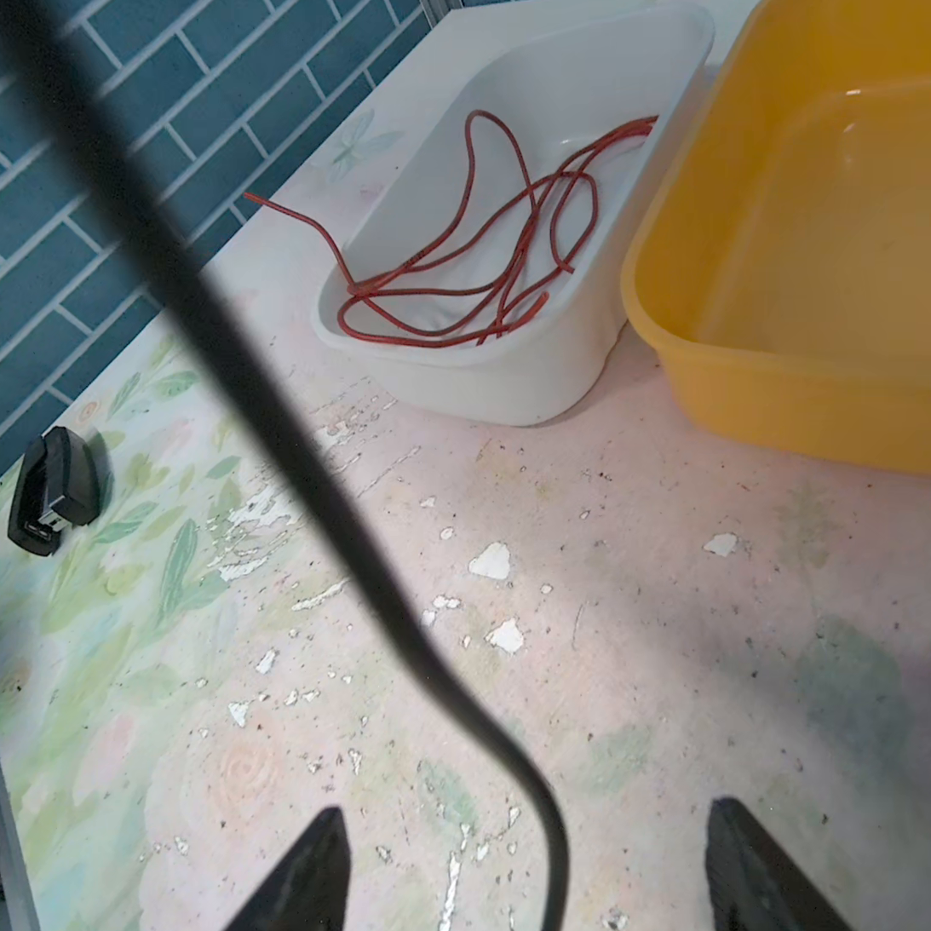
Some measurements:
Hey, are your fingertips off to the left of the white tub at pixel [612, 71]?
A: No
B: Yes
B
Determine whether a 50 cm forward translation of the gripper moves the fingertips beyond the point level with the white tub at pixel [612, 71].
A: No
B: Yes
B
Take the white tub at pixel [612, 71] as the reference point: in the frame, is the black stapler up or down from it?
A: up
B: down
B
